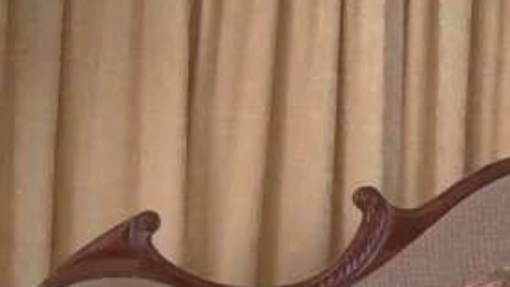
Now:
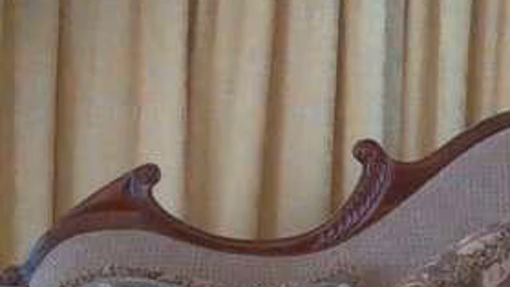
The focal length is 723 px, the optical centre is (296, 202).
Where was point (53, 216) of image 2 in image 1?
[52, 264]
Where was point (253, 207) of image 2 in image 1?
[252, 254]
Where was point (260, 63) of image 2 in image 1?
[260, 109]
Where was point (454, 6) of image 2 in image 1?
[452, 53]
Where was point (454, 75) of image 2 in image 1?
[453, 121]
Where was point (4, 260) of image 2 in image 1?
out of view
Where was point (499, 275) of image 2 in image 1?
out of view
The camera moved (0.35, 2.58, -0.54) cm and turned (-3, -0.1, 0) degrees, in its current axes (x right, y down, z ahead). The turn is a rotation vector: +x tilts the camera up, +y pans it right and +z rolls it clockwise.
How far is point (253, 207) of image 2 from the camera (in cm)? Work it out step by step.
In image 1: (252, 254)
Lens distortion: small
With the camera's turn undone = (252, 254) rotated by (3, 0.1, 0) degrees = (253, 216)
Shift in y = 216 - 207 = 9 px, too small to triangulate
Depth ≈ 233.8 cm
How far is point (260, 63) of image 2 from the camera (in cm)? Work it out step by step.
In image 1: (260, 109)
Lens distortion: small
With the camera's turn undone = (260, 109) rotated by (3, 0.1, 0) degrees = (261, 70)
Shift in y = 70 - 63 = 7 px, too small to triangulate
Depth ≈ 229.9 cm
